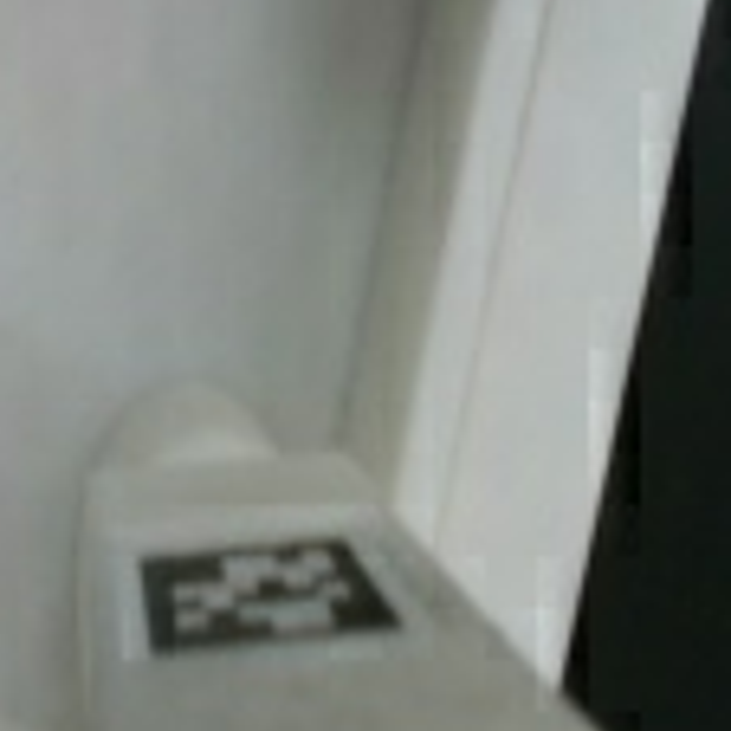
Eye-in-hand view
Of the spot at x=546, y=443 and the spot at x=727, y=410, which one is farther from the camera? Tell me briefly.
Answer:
The spot at x=727, y=410, it's more distant.
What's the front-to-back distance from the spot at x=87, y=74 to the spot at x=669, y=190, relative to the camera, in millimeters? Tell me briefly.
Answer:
30 mm, approximately.
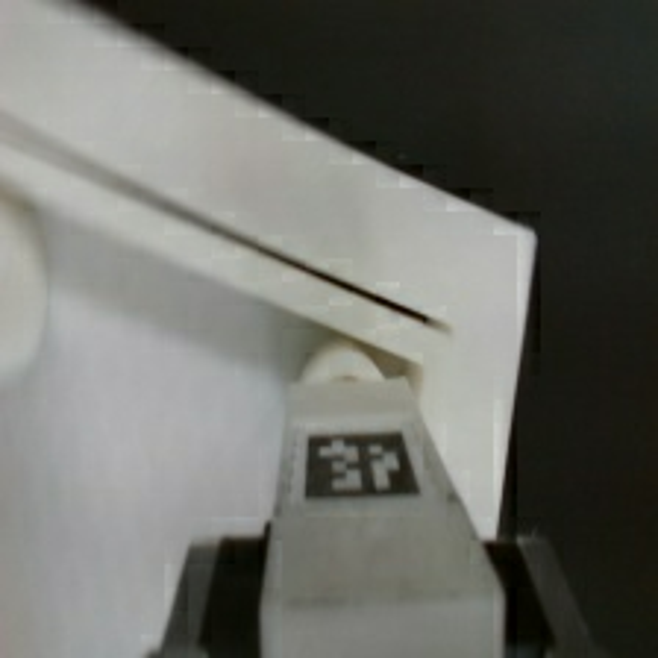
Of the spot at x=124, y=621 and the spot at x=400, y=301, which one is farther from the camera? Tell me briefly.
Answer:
The spot at x=124, y=621, it's more distant.
